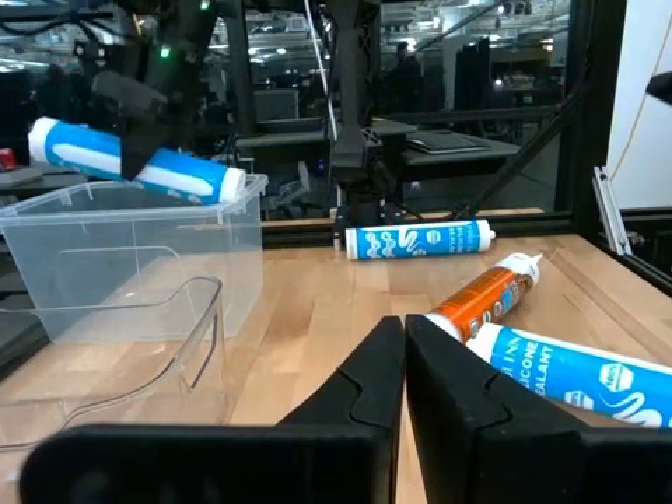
Between the point at 522,157 and the point at 646,284, the greater distance from the camera belongs to the point at 522,157.
Between the point at 324,304 and the point at 191,227, the one that comes first in depth is the point at 191,227.
From where the picture was taken, the point at 263,88 is about 123.4cm away.
